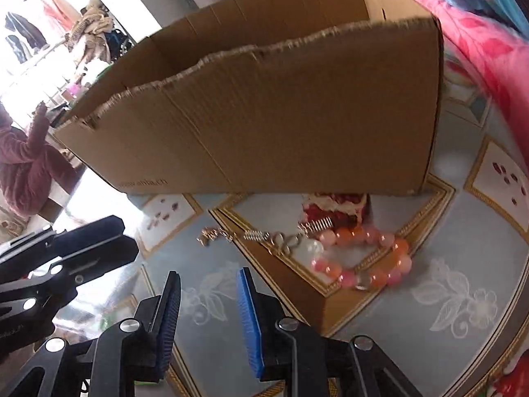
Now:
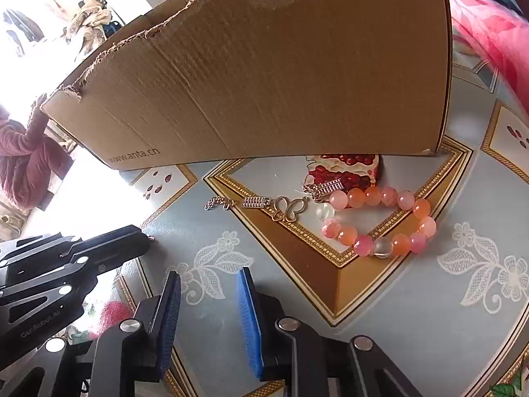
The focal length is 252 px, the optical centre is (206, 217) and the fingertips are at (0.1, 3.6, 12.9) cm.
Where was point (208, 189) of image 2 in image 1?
[212, 221]
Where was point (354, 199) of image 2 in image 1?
[341, 238]
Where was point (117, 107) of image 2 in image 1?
[129, 142]
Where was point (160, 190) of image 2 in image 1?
[167, 218]
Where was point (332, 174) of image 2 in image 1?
[323, 212]
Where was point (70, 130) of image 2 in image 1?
[81, 156]
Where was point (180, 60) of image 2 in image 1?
[190, 109]
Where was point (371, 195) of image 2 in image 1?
[356, 234]
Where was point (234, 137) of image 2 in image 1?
[236, 175]
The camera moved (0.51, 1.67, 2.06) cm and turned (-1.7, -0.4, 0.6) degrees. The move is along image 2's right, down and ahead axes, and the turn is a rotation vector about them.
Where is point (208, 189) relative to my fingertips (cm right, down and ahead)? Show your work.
Match in image 1: (212, 221)
Lens distortion: small
With the camera's turn undone = (212, 221) rotated by (1.7, 0.4, -0.6) degrees = (214, 213)
Disparity in y = 213 - 189 = 24 px
Pixels from centre = 213 - 217 = -4 px
Depth = (focal length · move down - pixels from centre · move ahead) / disparity = (252 · 1.67 - (-4) · 2.06) / 24 = (420.84 - (-8.24)) / 24 = 429.08 / 24 = 17.9 cm
Right of the camera = (x - centre x) · depth / focal length = (208 - 206) · 17.9 / 252 = 0.1 cm
Down from the camera = (y - centre y) · depth / focal length = (189 - 217) · 17.9 / 252 = -2.0 cm
From the fingertips = (right, down, depth) - fingertips = (0.1, -2.0, 17.9) - (0.1, 3.6, 12.9) = (0.0, -5.6, 5.0) cm
Would closing now pinch that exact spot? no
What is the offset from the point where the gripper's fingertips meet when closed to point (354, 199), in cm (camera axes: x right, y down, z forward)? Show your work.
Match in image 1: (341, 238)
Lens distortion: too large to triangulate
Depth by eye ≈ 11.4 cm
Right of the camera ≈ 7.6 cm
Down from the camera ≈ -0.9 cm
From the fingertips = (right, down, depth) - fingertips = (7.6, -0.9, 11.4) - (0.1, 3.6, 12.9) = (7.5, -4.5, -1.5) cm
Would closing now pinch that exact spot? no
